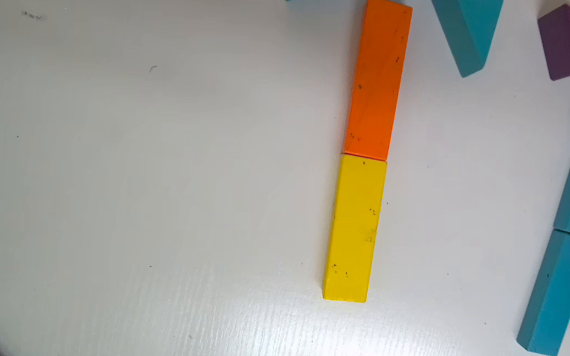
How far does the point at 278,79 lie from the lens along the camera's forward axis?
9.68 inches

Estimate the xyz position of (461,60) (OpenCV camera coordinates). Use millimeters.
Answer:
(117, -73, 232)

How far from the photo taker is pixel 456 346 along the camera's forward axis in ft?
0.821

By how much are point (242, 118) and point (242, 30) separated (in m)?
0.048

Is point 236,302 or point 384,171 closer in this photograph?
point 384,171

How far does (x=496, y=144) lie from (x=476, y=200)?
1.60 inches

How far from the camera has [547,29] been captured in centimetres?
23.1

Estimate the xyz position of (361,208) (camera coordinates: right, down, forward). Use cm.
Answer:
(5.0, 1.9, 23.4)

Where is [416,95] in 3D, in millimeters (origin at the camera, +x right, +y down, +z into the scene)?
(90, -53, 243)

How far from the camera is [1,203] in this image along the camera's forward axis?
0.834 ft

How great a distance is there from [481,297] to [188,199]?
0.714ft

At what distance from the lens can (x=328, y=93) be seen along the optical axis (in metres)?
0.245

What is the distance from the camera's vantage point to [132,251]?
0.832 feet

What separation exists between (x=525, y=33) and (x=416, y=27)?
0.080 meters

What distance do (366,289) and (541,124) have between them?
0.171m

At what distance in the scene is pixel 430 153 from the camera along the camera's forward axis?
0.803ft

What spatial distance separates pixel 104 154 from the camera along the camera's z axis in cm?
25.1

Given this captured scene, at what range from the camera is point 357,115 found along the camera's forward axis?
0.231 m

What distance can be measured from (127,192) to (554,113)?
0.962 feet
